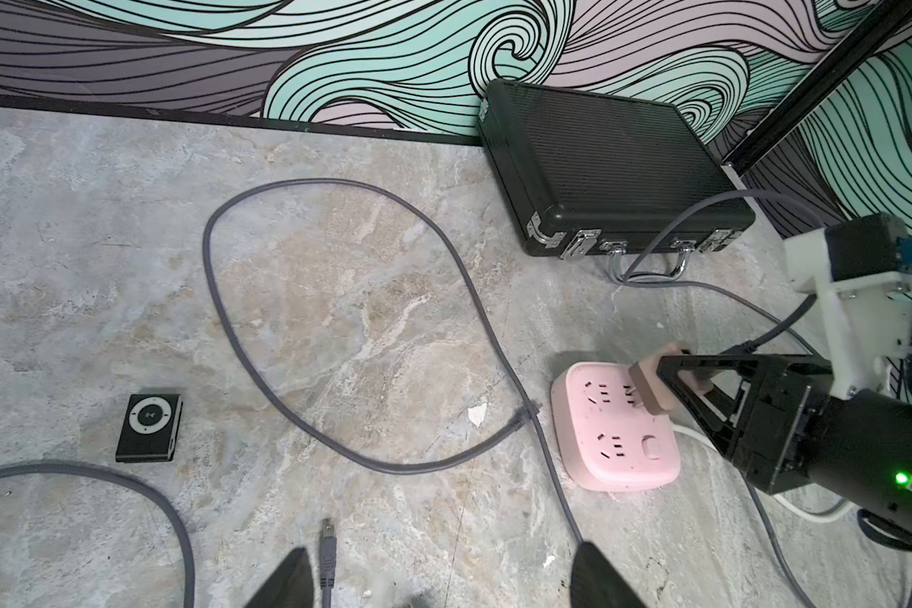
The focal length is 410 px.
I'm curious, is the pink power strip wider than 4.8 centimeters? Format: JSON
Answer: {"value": true}
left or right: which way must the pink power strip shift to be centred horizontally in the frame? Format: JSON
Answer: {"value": "left"}
